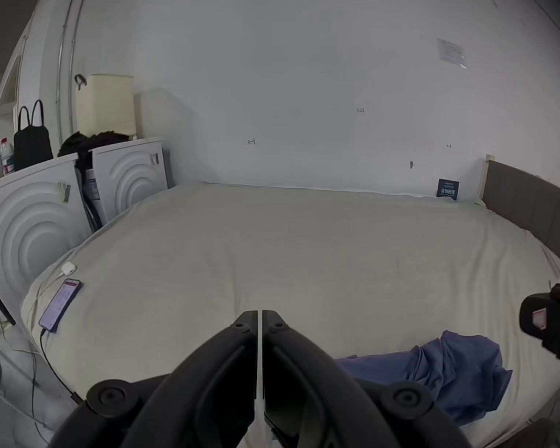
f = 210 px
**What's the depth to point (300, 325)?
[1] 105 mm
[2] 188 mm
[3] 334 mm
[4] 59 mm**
[3]

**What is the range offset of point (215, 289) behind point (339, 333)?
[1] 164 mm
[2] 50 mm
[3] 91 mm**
[3]

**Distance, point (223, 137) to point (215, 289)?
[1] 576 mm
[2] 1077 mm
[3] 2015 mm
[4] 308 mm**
[2]

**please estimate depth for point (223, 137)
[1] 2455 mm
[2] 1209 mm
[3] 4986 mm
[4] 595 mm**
[2]

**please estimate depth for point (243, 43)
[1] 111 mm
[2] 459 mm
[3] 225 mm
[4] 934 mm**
[4]

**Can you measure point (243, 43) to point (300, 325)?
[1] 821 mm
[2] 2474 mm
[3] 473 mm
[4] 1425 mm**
[4]

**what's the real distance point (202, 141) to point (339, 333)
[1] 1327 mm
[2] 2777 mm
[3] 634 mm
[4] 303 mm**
[1]

